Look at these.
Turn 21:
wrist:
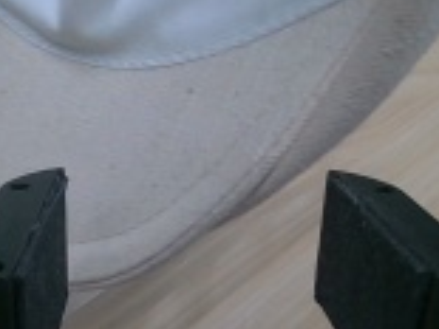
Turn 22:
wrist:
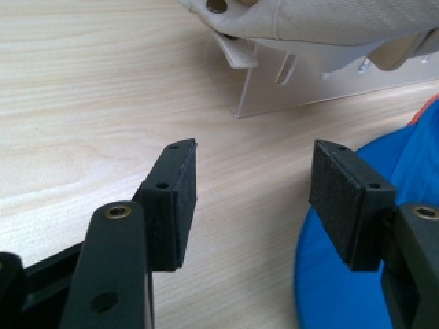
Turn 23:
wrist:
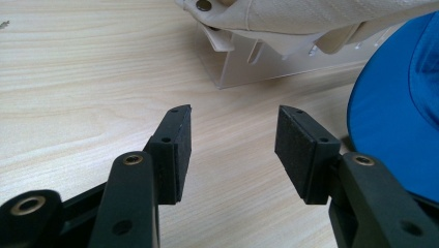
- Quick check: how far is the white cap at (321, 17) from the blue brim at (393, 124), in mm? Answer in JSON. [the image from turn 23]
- {"value_mm": 142}
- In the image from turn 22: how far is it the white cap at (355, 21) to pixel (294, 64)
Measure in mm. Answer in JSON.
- {"value_mm": 85}
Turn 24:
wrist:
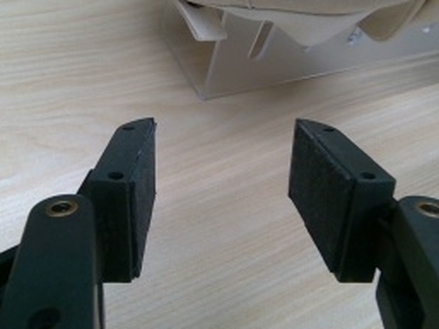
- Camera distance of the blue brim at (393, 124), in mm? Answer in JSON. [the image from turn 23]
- {"value_mm": 194}
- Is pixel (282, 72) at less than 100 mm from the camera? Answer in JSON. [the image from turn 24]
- {"value": false}
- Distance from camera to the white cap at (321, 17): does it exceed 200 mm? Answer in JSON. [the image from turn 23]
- {"value": false}
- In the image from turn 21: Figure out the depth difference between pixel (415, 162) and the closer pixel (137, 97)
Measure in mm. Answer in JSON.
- {"value_mm": 176}
